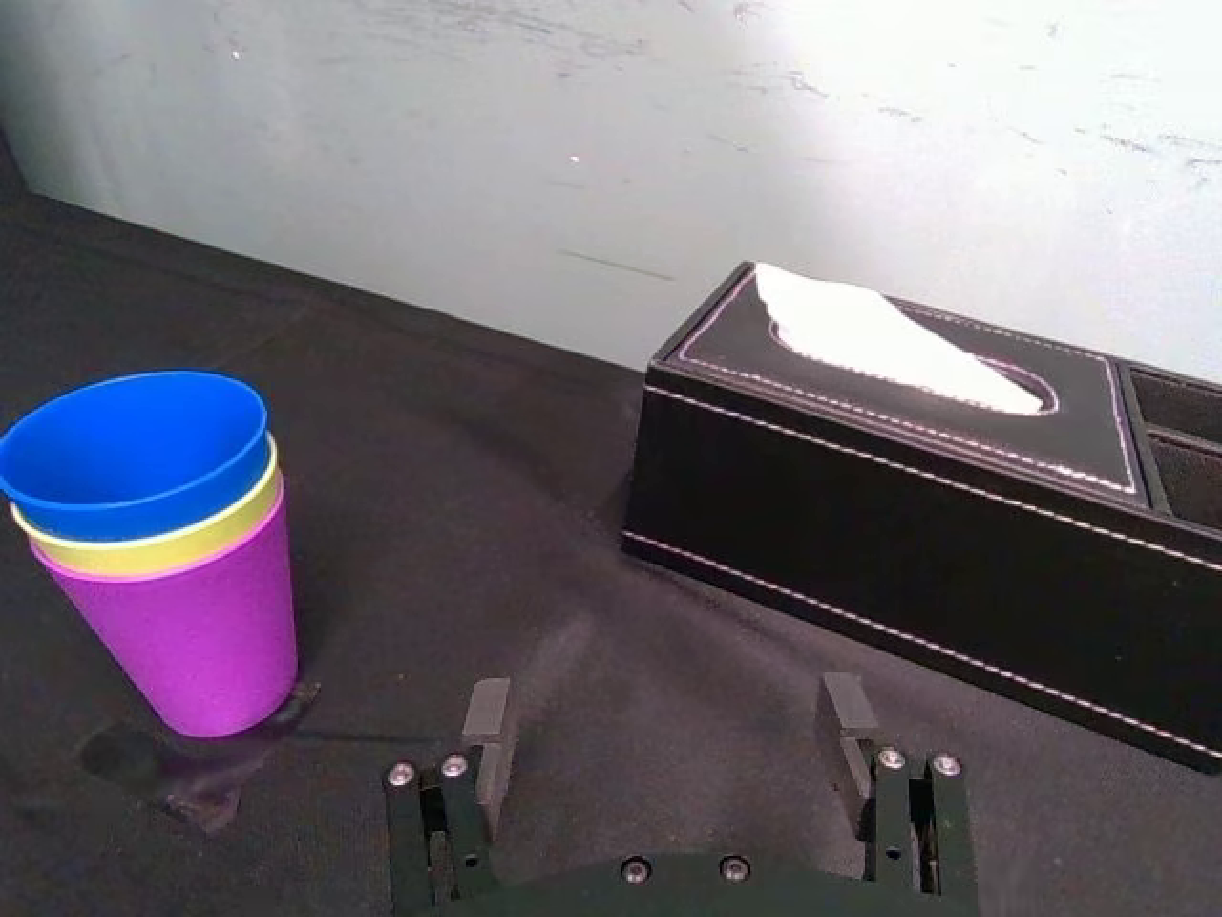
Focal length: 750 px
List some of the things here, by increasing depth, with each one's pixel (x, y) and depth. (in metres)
- yellow cup: [193, 543]; 0.189 m
- purple cup: [209, 644]; 0.212 m
- blue cup: [155, 453]; 0.228 m
- black leather tissue box: [1064, 558]; 0.249 m
- white tissue: [846, 325]; 0.298 m

